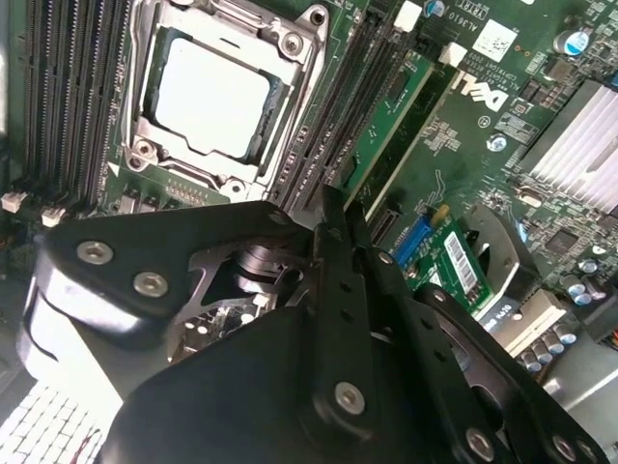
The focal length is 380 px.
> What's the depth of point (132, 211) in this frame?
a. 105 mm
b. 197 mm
b
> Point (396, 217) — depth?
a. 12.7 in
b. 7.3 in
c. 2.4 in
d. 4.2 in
b
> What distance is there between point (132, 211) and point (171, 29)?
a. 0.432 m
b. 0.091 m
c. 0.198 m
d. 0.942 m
b
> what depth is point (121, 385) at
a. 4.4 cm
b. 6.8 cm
b
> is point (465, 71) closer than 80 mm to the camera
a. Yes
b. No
b
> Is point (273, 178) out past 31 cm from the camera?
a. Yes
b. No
b
